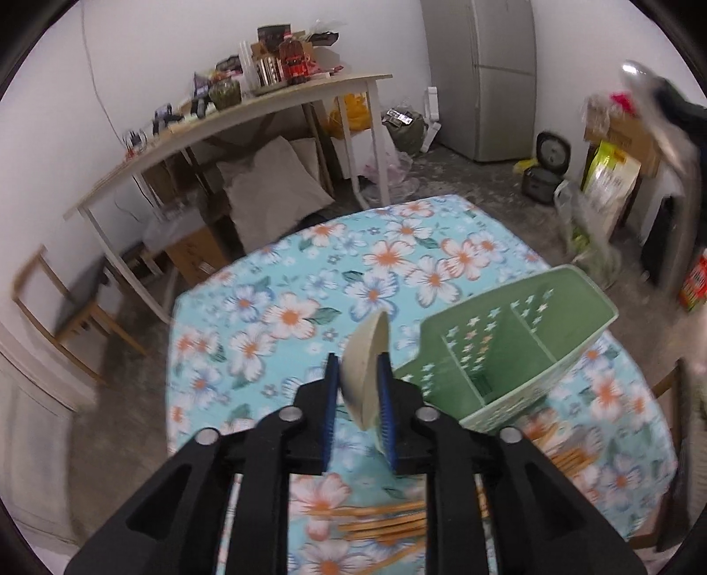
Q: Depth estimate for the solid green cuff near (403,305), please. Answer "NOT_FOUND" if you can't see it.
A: NOT_FOUND
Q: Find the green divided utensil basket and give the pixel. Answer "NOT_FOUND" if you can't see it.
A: (517,348)
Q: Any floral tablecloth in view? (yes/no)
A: Yes.
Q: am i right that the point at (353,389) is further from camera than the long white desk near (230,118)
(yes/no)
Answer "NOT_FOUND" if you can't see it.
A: No.
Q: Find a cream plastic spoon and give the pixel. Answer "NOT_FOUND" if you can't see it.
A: (363,366)
